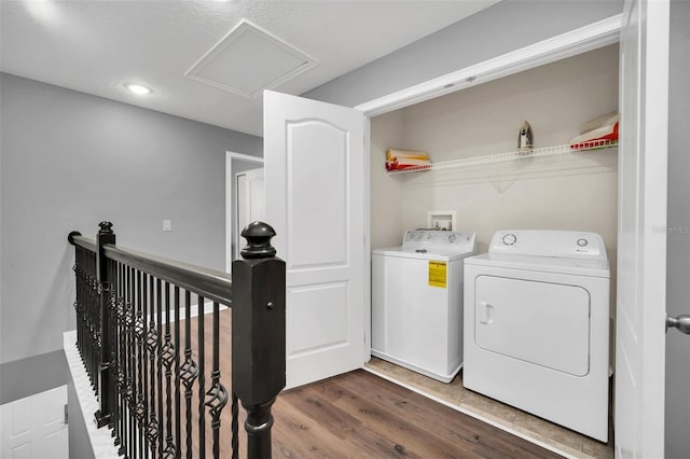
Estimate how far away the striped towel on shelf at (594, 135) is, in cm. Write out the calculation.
Edge pixels: (569, 146), (618, 130)
Physical size ~ 32.5 cm
Size in pixels = sqrt((618 - 569)**2 + (146 - 130)**2) = 52 px
Focal length ~ 300 px
Depth = focal length * physical size / size in pixels = 300 * 32.5 / 52 = 187.5 cm
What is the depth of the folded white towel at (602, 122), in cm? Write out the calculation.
Edge pixels: (581, 127), (618, 115)
Physical size ~ 25.4 cm
Size in pixels = sqrt((618 - 581)**2 + (127 - 115)**2) = 39 px
Depth = focal length * physical size / size in pixels = 300 * 25.4 / 39 = 195.4 cm
